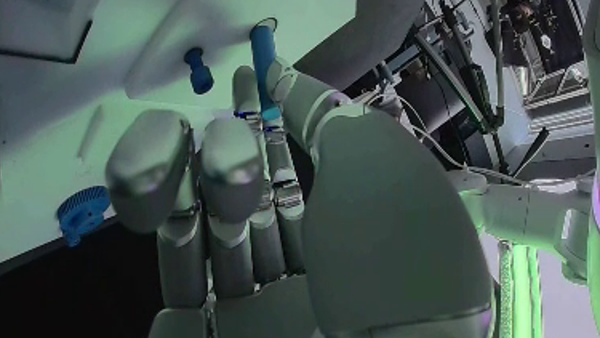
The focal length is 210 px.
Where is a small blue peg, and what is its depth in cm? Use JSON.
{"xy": [196, 69], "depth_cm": 11.0}
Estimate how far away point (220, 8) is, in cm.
10.4
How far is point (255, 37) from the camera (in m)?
0.133
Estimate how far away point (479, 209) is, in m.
0.357
